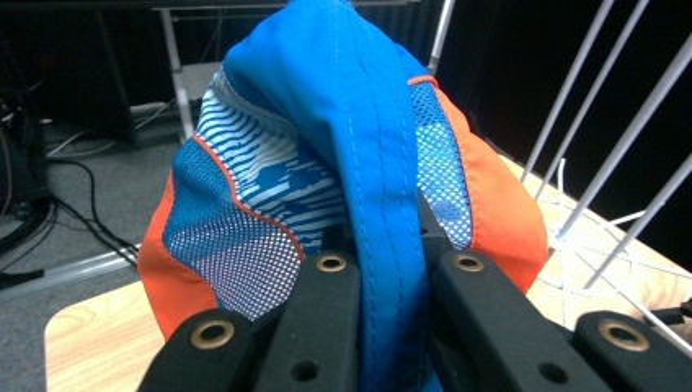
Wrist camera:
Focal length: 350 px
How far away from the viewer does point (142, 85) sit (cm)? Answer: 172 cm
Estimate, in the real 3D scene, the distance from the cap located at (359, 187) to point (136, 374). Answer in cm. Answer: 39 cm
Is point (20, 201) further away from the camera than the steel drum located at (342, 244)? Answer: not in view
